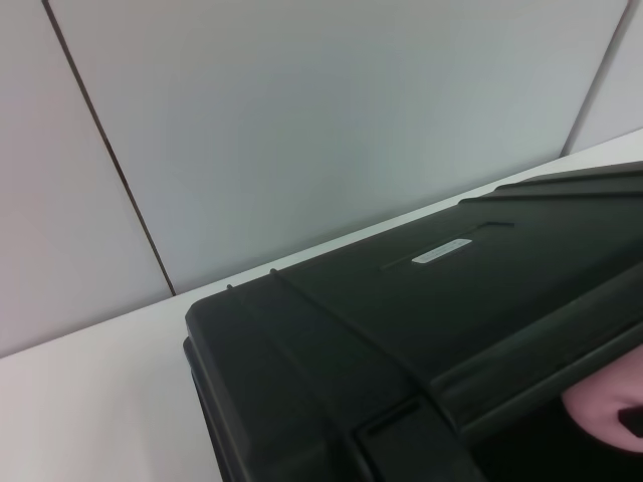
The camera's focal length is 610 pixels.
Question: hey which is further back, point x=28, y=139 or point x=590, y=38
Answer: point x=590, y=38

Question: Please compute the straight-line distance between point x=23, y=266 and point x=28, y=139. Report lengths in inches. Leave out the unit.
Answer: 4.3

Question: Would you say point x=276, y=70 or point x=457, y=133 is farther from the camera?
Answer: point x=457, y=133

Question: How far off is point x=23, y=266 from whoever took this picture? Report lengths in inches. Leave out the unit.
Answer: 17.2

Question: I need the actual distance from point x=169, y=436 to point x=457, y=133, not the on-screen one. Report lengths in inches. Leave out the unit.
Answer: 13.4

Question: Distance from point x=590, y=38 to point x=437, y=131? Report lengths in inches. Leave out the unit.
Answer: 5.9

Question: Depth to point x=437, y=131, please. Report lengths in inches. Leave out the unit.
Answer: 20.6

